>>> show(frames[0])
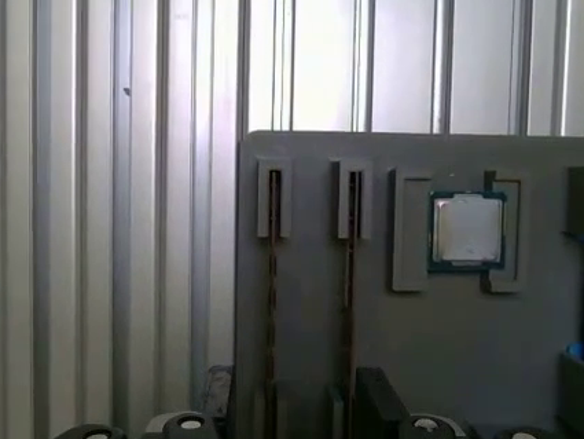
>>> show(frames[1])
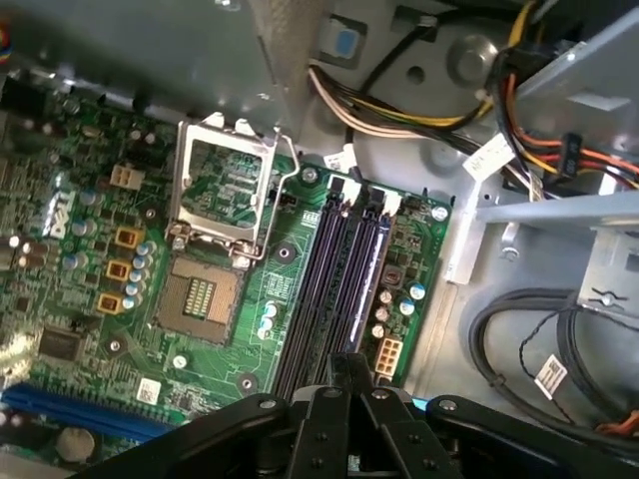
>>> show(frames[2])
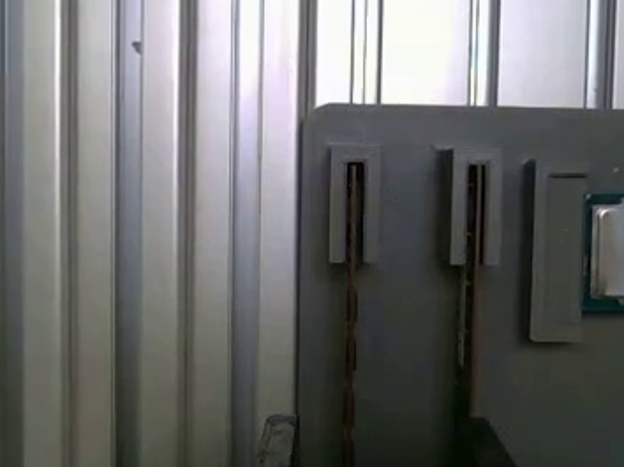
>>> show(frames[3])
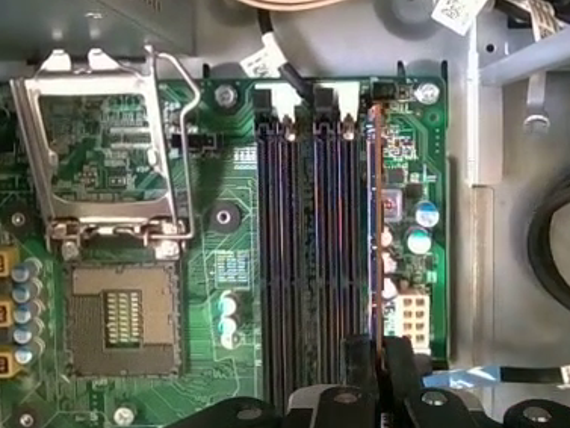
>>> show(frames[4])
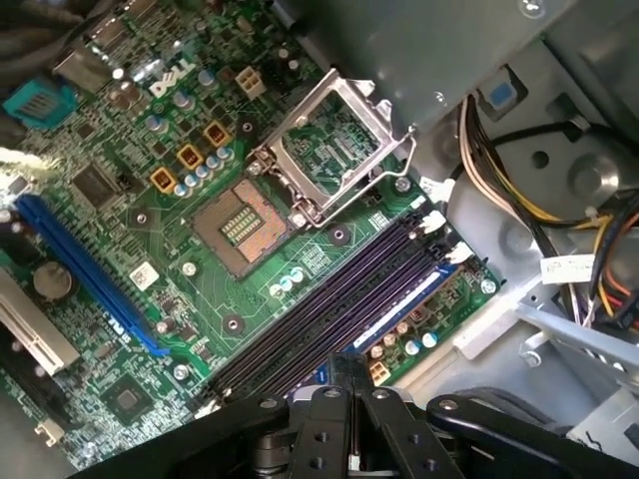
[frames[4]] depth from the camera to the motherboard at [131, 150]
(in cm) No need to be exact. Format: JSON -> {"value_cm": 21}
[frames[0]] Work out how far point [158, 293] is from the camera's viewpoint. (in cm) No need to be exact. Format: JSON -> {"value_cm": 27}
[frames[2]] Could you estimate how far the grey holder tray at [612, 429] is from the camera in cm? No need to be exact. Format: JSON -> {"value_cm": 23}
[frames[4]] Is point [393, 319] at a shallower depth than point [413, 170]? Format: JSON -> {"value": true}
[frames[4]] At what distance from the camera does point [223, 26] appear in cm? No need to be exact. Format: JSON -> {"value_cm": 21}
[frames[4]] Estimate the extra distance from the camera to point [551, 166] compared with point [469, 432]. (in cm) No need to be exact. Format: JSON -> {"value_cm": 12}
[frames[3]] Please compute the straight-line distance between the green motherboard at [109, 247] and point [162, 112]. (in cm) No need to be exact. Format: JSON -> {"value_cm": 6}
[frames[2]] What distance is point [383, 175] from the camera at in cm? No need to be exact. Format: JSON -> {"value_cm": 23}
